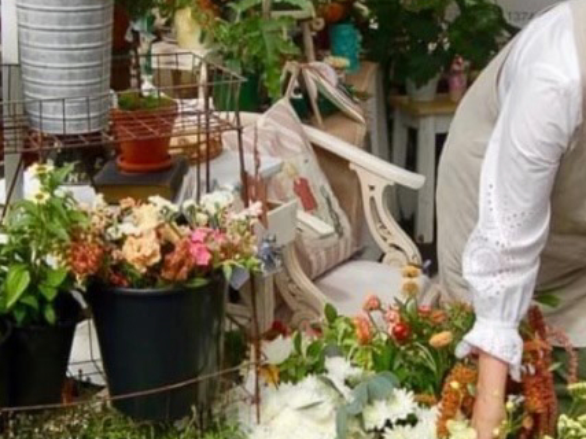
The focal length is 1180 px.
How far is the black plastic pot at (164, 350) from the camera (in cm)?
203.3
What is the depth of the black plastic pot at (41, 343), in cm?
205.1
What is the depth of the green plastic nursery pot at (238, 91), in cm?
360.7
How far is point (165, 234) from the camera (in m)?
2.006
